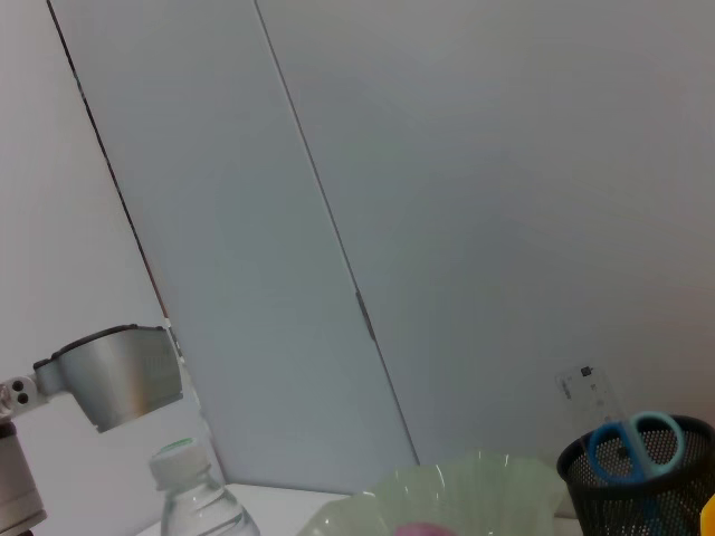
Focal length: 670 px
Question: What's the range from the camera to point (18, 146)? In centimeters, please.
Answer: 85.1

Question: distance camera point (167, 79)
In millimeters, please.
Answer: 753

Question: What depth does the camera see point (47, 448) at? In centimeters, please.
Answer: 81.6

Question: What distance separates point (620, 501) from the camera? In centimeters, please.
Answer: 33.3

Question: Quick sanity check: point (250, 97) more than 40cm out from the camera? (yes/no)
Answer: Yes

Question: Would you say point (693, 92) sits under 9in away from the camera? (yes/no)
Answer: No

